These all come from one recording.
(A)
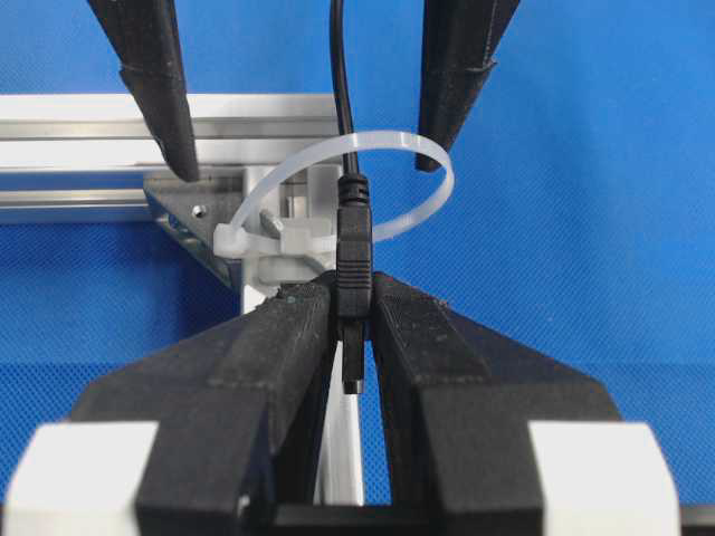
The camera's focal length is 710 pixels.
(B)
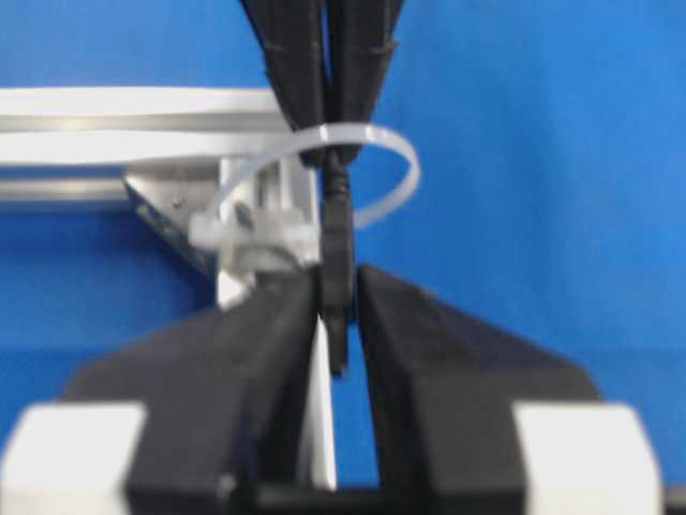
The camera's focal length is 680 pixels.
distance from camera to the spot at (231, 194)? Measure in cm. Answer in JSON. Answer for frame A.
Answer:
{"value_cm": 21.4}
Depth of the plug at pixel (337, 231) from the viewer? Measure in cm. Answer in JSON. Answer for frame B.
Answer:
{"value_cm": 15.4}
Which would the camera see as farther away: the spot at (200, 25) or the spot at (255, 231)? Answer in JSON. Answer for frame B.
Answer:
{"value": "spot at (200, 25)"}
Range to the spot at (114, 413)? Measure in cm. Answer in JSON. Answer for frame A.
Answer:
{"value_cm": 7.0}
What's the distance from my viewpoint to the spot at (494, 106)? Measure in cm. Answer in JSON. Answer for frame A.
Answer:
{"value_cm": 26.9}
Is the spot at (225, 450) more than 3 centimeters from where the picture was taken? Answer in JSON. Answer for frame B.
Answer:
{"value": true}
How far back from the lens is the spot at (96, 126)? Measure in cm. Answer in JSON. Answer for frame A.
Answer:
{"value_cm": 21.9}
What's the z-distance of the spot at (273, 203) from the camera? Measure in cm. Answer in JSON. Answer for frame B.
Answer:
{"value_cm": 20.7}
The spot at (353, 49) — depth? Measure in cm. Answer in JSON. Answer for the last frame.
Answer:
{"value_cm": 15.8}
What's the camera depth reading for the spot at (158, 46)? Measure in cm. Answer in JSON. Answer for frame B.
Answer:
{"value_cm": 26.6}
